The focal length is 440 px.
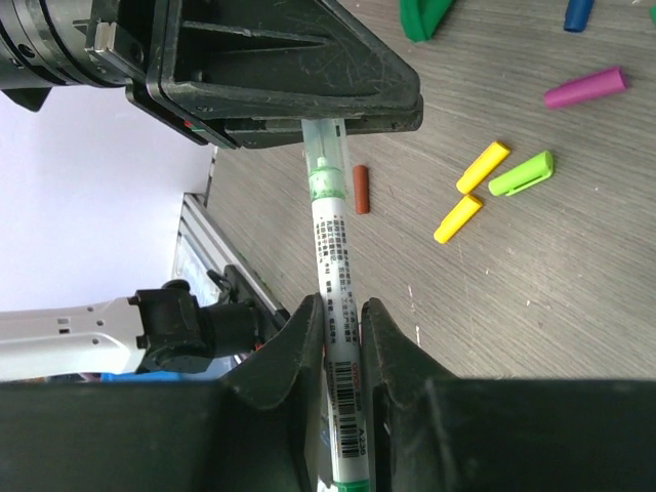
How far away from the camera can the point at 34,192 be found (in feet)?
2.109

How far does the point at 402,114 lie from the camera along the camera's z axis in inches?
5.82

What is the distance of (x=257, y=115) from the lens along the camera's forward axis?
0.153 metres

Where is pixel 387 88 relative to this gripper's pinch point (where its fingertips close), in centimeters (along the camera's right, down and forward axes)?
(1.4, -7.1, -0.5)

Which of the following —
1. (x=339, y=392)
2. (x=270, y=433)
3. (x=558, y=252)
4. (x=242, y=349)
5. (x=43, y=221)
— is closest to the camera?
(x=270, y=433)

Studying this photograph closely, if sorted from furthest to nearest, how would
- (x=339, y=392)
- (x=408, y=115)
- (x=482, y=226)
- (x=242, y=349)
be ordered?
(x=242, y=349)
(x=482, y=226)
(x=408, y=115)
(x=339, y=392)

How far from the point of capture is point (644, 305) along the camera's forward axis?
0.713 ft

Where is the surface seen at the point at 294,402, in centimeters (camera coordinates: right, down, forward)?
(-0.5, 2.3, 6.4)

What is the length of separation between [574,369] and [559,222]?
0.086 meters

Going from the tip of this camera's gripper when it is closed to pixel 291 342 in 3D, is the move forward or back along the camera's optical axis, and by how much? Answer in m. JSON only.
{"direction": "back", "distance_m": 0.050}

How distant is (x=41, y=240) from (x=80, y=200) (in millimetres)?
82

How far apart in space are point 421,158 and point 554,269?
13.1 centimetres

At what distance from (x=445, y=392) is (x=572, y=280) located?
250 mm

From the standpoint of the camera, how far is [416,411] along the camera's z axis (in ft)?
0.135

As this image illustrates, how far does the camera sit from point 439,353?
329 mm

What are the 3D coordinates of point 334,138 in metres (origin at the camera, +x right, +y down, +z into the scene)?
(0.002, -0.036, 0.148)

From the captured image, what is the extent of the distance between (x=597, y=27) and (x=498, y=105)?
0.221 ft

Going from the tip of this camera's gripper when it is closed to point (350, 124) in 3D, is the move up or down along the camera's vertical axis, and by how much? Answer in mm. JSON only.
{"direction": "up", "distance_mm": 63}

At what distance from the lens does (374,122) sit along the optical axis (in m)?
0.155

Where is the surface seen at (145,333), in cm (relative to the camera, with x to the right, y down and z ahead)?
(-17.8, 8.6, 44.2)

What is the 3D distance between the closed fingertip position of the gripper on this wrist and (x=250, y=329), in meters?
0.396

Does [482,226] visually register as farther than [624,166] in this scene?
Yes

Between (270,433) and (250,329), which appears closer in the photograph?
(270,433)

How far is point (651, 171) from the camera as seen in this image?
21.3cm

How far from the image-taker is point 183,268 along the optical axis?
77.8 centimetres

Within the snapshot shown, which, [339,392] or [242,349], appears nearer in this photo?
[339,392]

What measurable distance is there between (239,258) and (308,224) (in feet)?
0.551
